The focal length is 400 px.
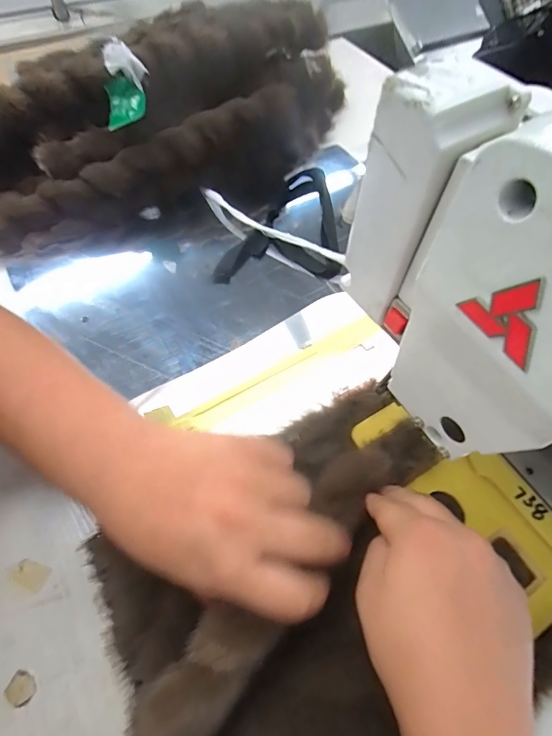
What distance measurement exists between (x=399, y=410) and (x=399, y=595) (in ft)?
0.535

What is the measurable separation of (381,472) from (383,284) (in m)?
0.148

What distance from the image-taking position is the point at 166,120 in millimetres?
450

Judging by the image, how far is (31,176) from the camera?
0.460 meters

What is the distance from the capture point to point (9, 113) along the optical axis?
41.8cm

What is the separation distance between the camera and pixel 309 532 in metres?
0.229

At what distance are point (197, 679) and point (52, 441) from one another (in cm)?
16.0

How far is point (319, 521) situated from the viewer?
0.235 metres

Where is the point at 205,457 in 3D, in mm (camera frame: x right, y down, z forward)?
(-40, 51, 231)

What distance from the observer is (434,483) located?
318 millimetres

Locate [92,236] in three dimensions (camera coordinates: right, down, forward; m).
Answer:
(-0.220, -0.158, 0.483)

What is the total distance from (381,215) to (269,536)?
18.0 centimetres

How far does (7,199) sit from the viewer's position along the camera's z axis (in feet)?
1.476

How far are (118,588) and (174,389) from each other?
0.161 meters

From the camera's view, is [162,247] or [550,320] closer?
[550,320]

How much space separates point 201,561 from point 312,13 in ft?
2.219

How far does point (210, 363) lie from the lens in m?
0.382

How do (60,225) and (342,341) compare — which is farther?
(60,225)

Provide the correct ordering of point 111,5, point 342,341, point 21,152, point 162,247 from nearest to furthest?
point 342,341, point 21,152, point 162,247, point 111,5

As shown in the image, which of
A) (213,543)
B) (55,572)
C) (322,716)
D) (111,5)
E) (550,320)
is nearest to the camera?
(550,320)

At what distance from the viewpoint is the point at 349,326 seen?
409 mm

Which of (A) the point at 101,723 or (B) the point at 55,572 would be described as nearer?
(A) the point at 101,723

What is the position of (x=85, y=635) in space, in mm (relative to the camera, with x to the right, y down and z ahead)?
(-137, 193, 292)
